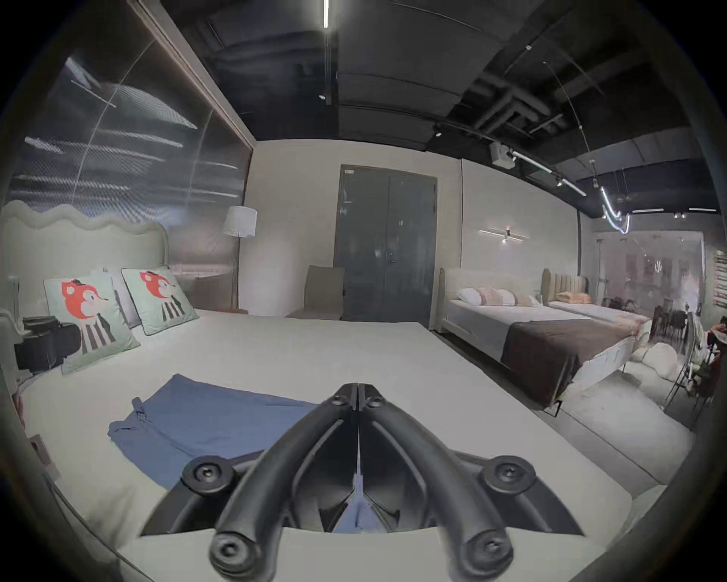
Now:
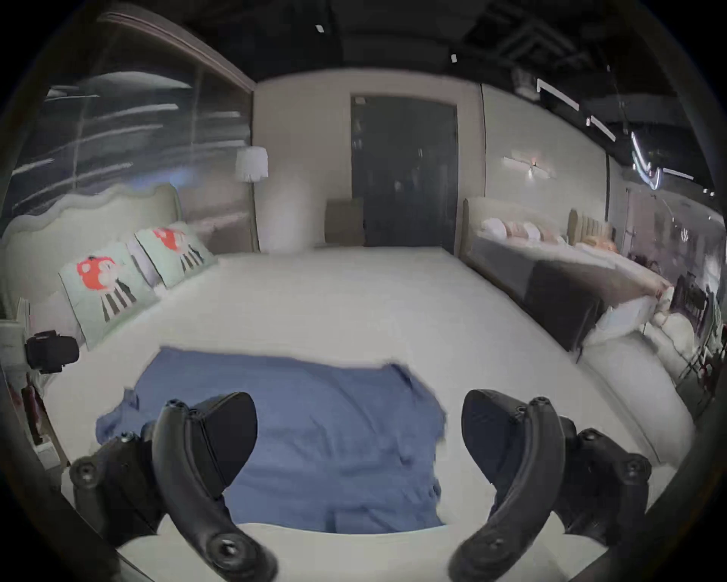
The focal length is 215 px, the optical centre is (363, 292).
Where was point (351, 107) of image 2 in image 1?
[340, 177]
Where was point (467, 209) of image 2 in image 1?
[443, 278]
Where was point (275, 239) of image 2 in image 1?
[256, 299]
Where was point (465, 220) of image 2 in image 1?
[441, 288]
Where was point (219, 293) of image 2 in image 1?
[199, 351]
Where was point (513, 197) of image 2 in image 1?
[487, 264]
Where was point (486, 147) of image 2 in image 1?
[463, 218]
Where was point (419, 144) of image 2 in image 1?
[400, 215]
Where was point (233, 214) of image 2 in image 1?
[217, 267]
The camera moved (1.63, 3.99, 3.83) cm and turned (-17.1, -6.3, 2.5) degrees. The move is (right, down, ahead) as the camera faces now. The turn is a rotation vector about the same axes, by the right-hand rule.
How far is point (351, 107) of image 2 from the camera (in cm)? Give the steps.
Match in image 1: (340, 177)
Lens distortion: too large to triangulate
Estimated depth ≈ 212.4 cm
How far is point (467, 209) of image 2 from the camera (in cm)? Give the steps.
Match in image 1: (443, 278)
Lens distortion: too large to triangulate
Estimated depth ≈ 252.7 cm
